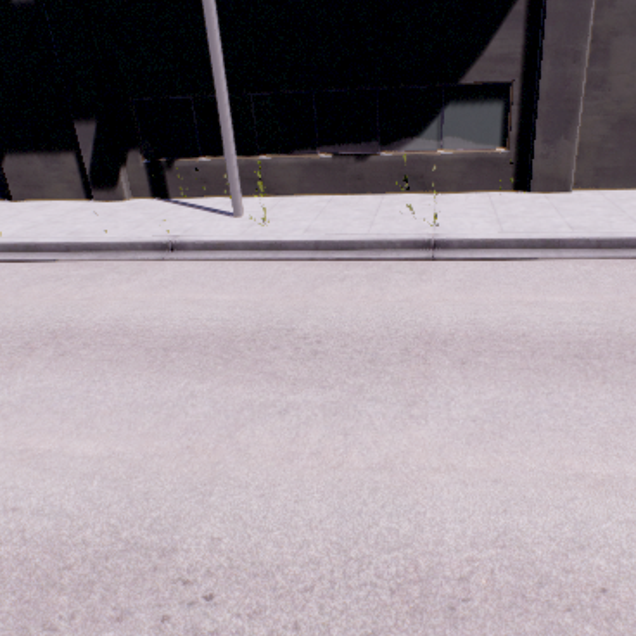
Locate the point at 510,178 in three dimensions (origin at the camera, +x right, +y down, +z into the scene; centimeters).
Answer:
(454, -324, 1270)

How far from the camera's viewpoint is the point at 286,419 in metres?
5.48

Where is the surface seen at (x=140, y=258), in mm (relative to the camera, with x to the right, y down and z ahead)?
(-3282, -1102, 10729)

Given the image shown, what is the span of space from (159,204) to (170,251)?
144 inches

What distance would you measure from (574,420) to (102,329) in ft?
20.2

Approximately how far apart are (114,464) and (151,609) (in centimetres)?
172

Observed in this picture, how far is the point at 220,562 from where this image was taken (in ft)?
12.8

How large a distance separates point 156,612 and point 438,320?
16.2 ft

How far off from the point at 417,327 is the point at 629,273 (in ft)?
12.6

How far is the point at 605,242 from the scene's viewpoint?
926 cm

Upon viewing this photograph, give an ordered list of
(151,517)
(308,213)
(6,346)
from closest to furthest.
(151,517) → (6,346) → (308,213)

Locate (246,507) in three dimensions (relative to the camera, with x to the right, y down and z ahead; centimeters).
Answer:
(-55, 150, 440)

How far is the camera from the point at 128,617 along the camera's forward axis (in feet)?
11.7

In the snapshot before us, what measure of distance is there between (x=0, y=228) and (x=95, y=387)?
825 cm

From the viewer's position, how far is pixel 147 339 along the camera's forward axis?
24.5 feet

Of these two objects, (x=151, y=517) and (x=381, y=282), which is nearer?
(x=151, y=517)

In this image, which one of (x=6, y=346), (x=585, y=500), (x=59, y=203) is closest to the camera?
(x=585, y=500)

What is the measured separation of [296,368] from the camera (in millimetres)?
6404

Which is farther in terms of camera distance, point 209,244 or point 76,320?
point 209,244

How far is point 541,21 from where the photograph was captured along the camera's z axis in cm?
1138

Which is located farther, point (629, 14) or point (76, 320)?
point (629, 14)

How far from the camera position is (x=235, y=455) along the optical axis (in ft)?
16.5

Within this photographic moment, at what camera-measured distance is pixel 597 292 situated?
774 centimetres
